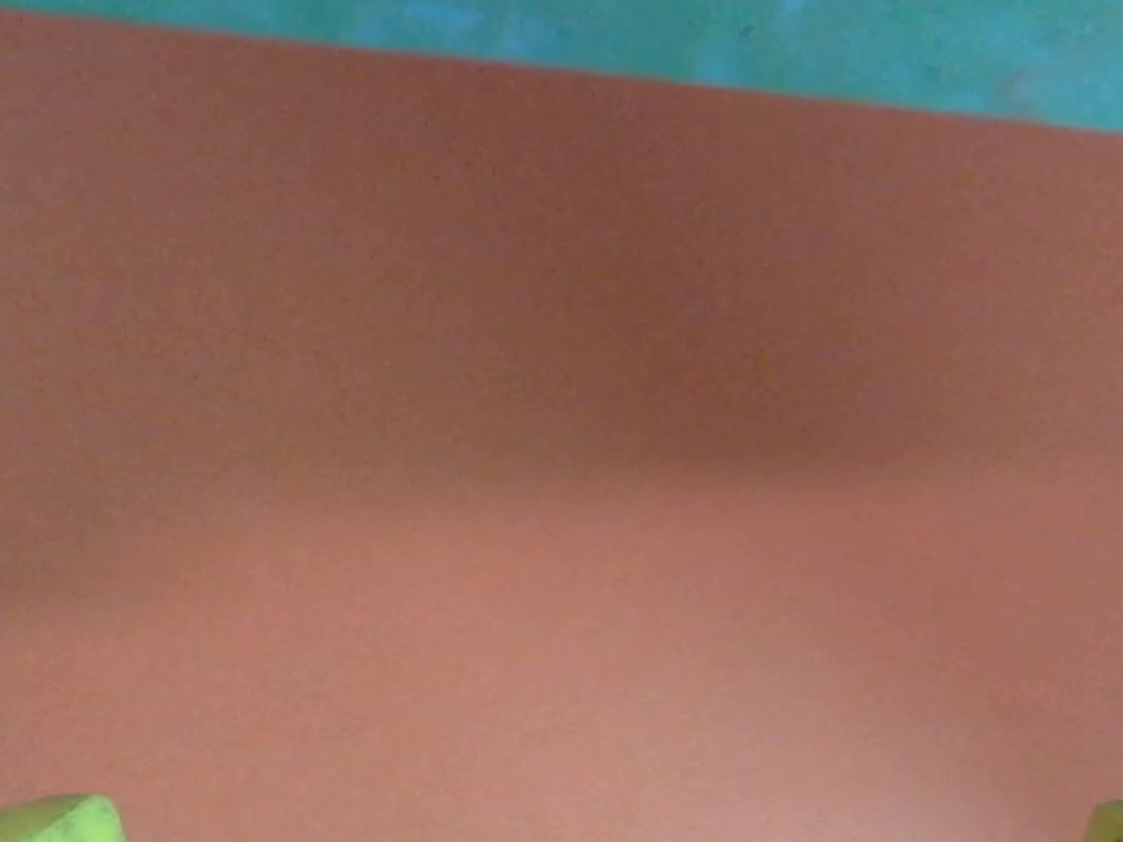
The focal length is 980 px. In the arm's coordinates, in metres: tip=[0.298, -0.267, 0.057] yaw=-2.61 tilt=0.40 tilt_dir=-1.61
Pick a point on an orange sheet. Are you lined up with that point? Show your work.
Orange sheet: at (575, 532)
Where the gripper would land: (534, 645)
Gap right in the picture ~ 0.006 m
Gap up in the picture ~ 0.016 m
Picture right, in the arm's axes = (cos(yaw), sin(yaw)) = (cos(-2.61), sin(-2.61)) = (-0.862, -0.507)
Picture up, in the arm's axes = (-sin(yaw), cos(yaw)) = (0.507, -0.862)
Move = gap right * picture right + gap up * picture up = 0.006 * (-0.862, -0.507) + 0.016 * (0.507, -0.862) = (0.003, -0.017) m
Goal = tip + move = (0.298, -0.267) + (0.003, -0.017) = (0.301, -0.284) m
Length of the move = sqrt(0.003**2 + (-0.017)**2) = 0.017 m
Lined up (within 0.02 m)? 0.017 < 0.02, so yes
